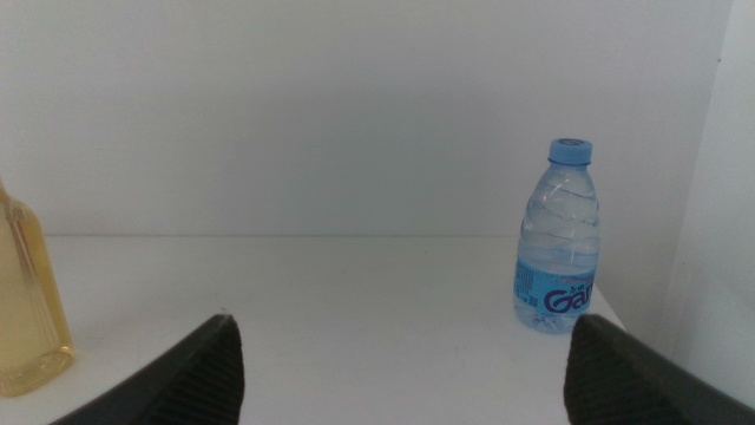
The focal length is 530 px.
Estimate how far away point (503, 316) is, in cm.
49.0
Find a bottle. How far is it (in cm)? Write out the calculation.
Pixel: (559, 240)
Edge pixels: (548, 331), (570, 139)
Apparent span = sqrt((570 - 548)^2 + (331 - 139)^2) = 193 px
Actual span: about 16.4 cm
Distance = focal length * actual span / apparent span = 530 * 16.4 / 193 = 45.0 cm
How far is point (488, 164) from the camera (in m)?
0.625
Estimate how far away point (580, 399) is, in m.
0.111
